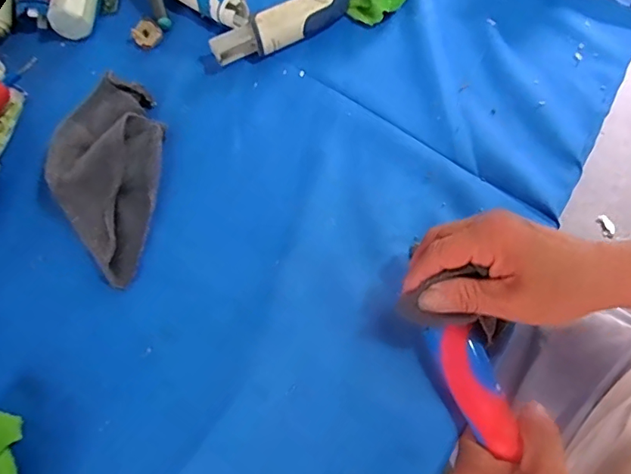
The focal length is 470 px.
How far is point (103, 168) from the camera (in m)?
0.36
